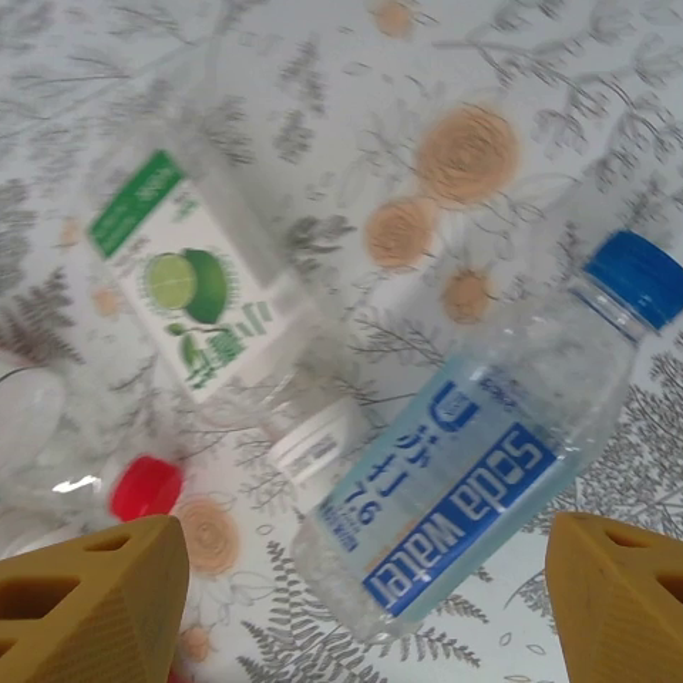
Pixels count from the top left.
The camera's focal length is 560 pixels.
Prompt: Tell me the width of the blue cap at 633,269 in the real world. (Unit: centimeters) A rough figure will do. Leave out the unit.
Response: 2

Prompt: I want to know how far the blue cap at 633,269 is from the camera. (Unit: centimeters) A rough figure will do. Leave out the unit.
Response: 17

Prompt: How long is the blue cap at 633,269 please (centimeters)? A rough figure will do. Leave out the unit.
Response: 3

